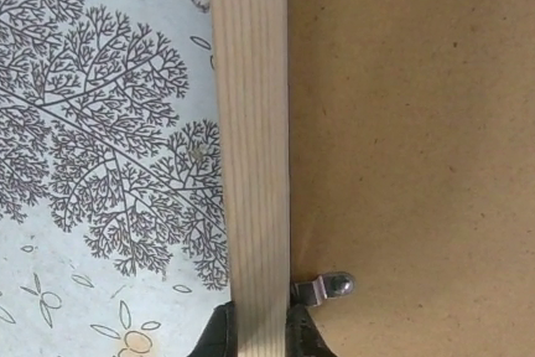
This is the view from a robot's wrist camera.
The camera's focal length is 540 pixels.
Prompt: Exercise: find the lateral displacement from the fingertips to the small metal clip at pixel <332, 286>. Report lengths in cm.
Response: right by 1.9 centimetres

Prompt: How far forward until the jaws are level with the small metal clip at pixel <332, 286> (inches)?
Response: about 0.3 inches

